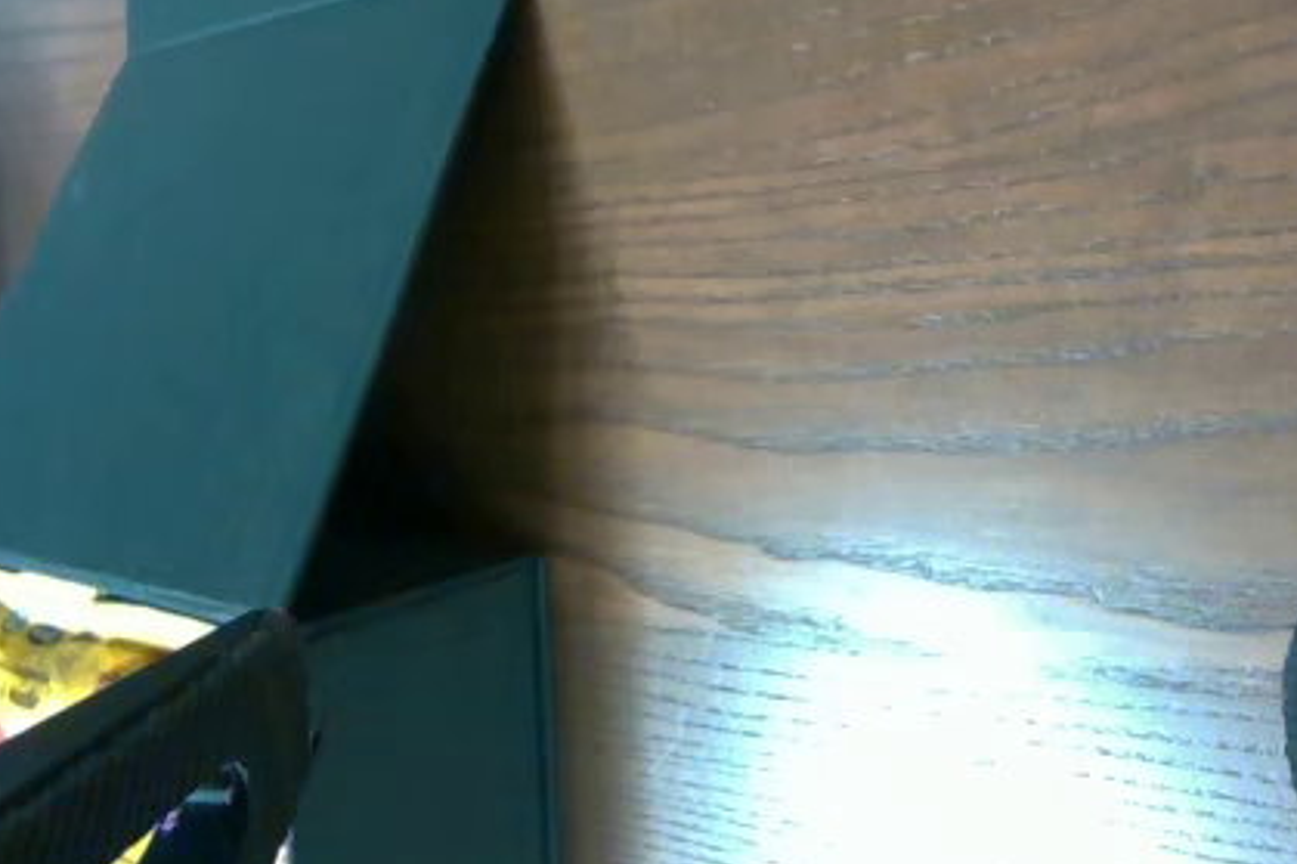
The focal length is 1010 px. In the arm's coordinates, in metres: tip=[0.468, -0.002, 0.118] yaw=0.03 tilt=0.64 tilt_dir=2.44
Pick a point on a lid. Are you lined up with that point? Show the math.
Lid: pixel (128, 466)
Going straight down, the gripper lands at: (1087, 477)
Gap right in the picture ~ -0.228 m
Gap up in the picture ~ -0.008 m
Picture right, in the arm's axes = (cos(yaw), sin(yaw)) = (cos(0.03), sin(0.03)) = (1.000, 0.030)
Picture up, in the arm's axes = (-sin(yaw), cos(yaw)) = (-0.030, 1.000)
Move = gap right * picture right + gap up * picture up = -0.228 * (1.000, 0.030) + (-0.008) * (-0.030, 1.000) = (-0.228, -0.015) m
Target = tip + move = (0.468, -0.002) + (-0.228, -0.015) = (0.240, -0.017) m
Length of the move = sqrt((-0.228)**2 + (-0.015)**2) = 0.228 m
Lined up (within 0.02 m)? 0.228 >= 0.02, so no
